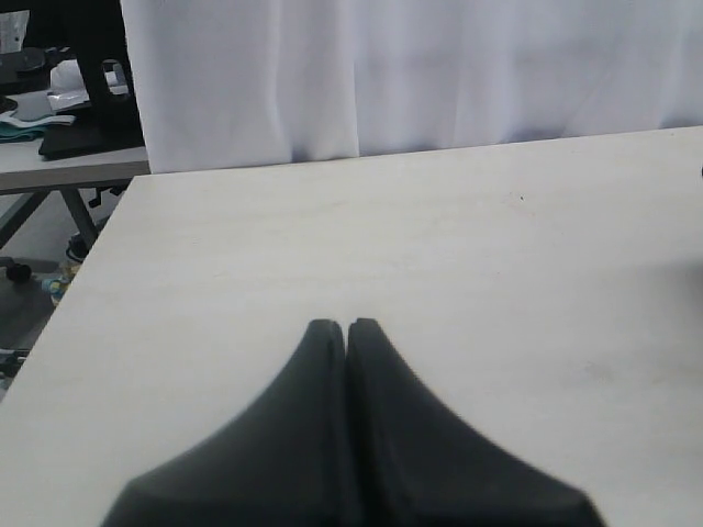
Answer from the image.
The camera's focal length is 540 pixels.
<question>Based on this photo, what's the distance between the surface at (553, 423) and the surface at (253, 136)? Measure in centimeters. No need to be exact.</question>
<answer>47</answer>
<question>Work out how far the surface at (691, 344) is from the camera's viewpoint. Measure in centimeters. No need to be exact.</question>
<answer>37</answer>
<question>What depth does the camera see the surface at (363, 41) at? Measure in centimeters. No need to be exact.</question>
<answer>62</answer>
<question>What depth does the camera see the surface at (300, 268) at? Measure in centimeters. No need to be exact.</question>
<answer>48</answer>
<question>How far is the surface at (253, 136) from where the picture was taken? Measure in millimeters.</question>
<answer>657</answer>
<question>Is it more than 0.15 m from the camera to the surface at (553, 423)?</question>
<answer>Yes.</answer>
